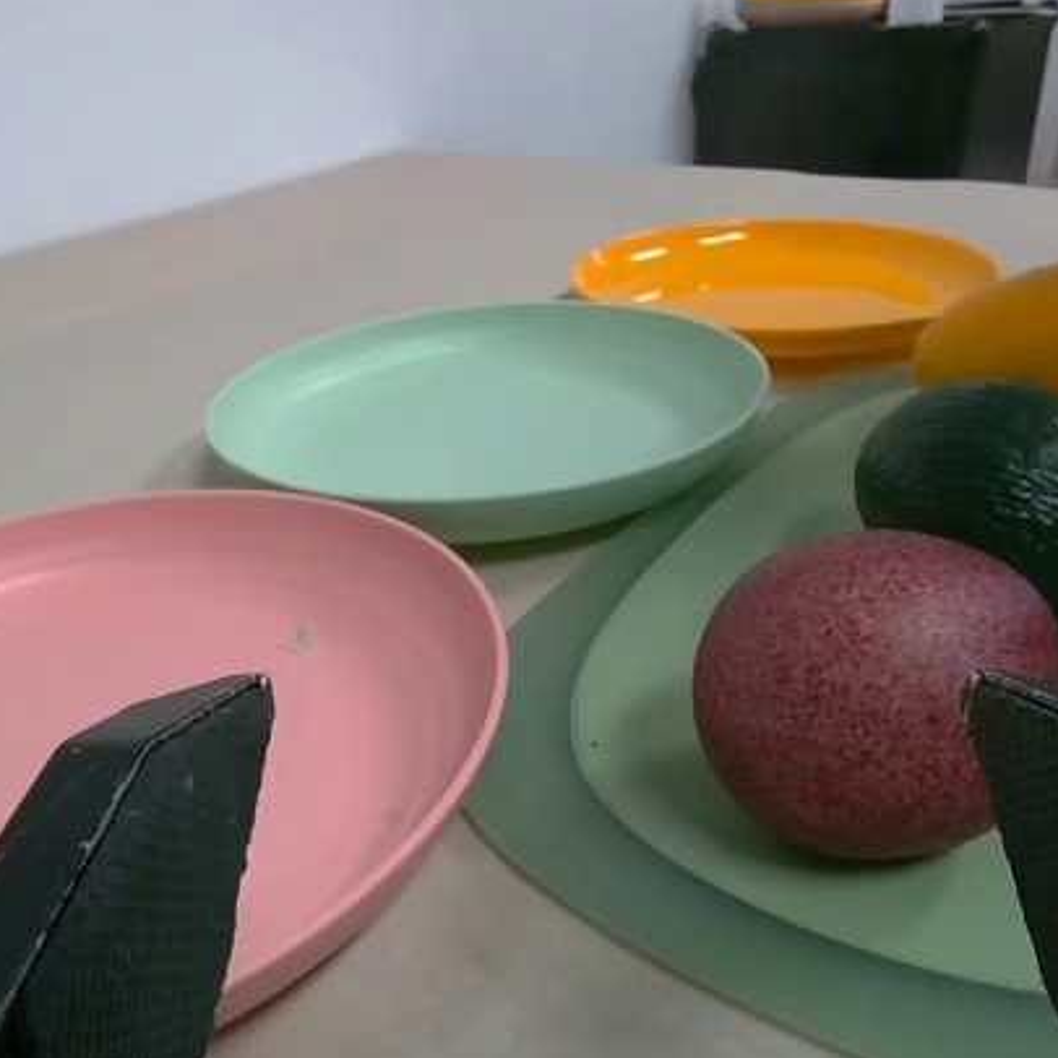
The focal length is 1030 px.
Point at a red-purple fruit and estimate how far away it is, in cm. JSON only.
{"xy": [843, 652], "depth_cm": 16.2}
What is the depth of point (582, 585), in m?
0.268
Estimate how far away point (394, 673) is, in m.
0.234
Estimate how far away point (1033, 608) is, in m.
0.170
